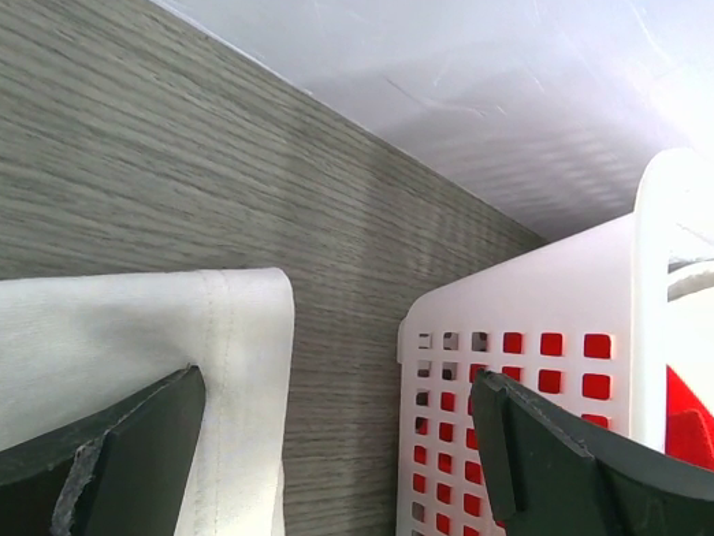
What is the distance between the camera and the red garment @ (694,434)?
a. 230 mm
b. 154 mm
c. 516 mm
d. 345 mm

b. 154 mm

Which side would I find the red garment on relative to my fingers, left or right?
a. left
b. right

b. right

